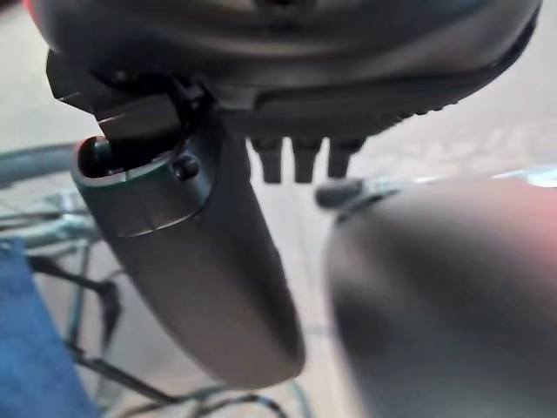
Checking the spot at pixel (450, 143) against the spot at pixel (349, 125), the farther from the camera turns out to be the spot at pixel (450, 143).
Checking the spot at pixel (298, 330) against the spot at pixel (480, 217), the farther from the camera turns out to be the spot at pixel (480, 217).
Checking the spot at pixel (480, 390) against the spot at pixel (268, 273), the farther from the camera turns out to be the spot at pixel (480, 390).
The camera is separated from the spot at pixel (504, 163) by 50 cm.
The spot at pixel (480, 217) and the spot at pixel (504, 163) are 46 cm apart.
